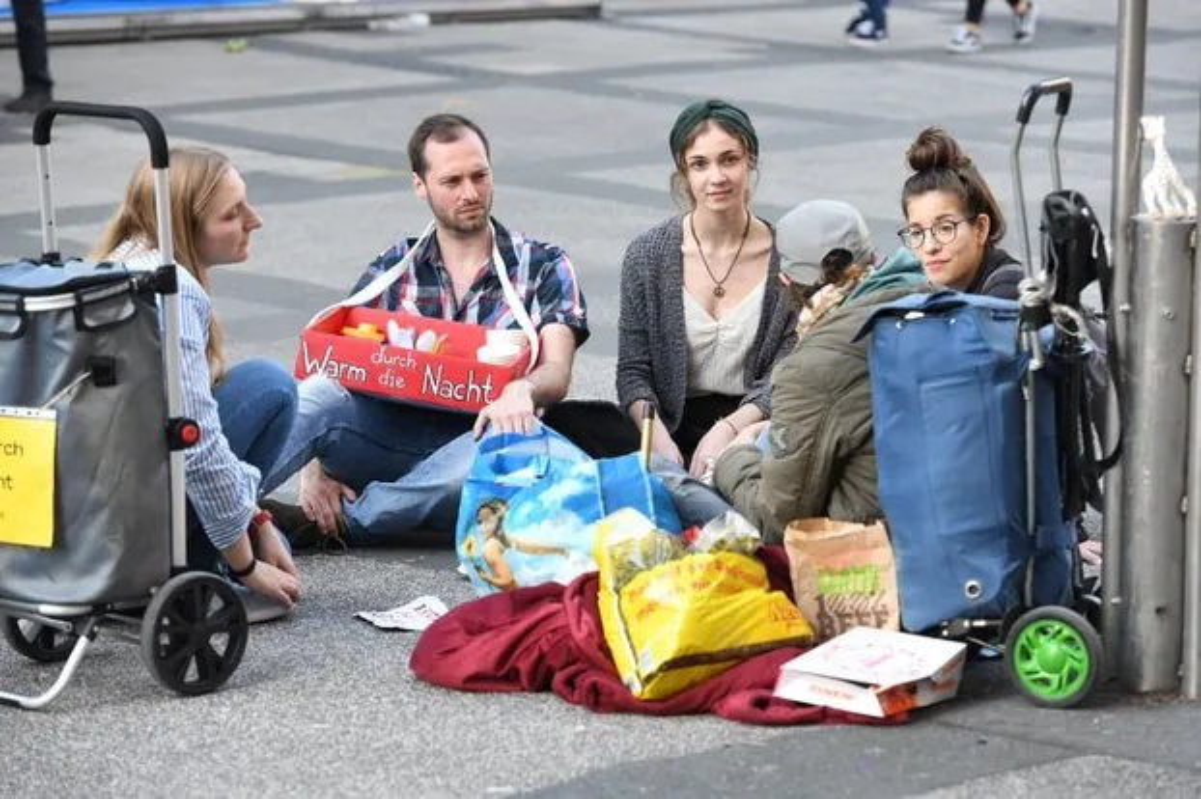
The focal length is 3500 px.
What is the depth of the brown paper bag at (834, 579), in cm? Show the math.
Edge pixels: (822, 518), (822, 640)
True size ≈ 25.9 cm
Apparent size = 640 − 518 = 122 px
Distance from the camera = focal length × true size / apparent size = 3500 × 25.9 / 122 = 743.0 cm
